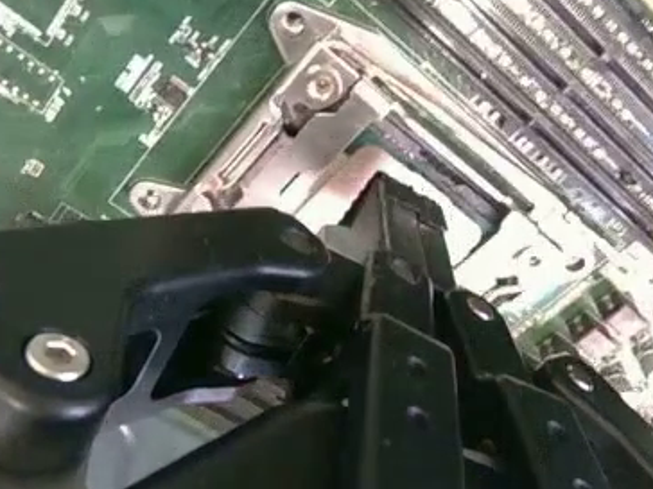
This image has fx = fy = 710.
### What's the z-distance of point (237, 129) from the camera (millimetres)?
About 164 mm.

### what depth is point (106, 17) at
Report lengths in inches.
About 6.0 in.

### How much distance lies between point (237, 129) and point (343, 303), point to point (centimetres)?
About 6.2 cm.

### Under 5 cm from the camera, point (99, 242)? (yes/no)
No.

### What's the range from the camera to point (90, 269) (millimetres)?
About 87 mm.

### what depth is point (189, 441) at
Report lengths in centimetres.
About 22.3 cm.

